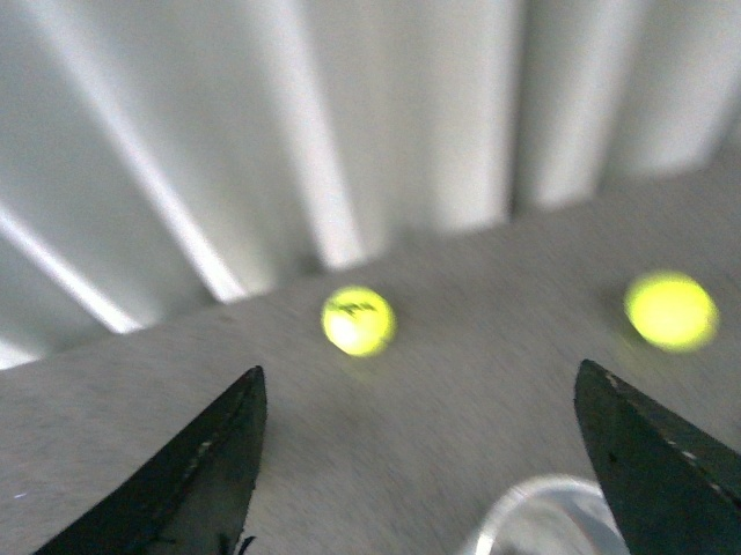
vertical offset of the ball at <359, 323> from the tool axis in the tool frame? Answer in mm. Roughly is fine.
down 194 mm

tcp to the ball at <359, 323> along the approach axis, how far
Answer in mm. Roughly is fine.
301 mm

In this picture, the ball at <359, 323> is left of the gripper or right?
left

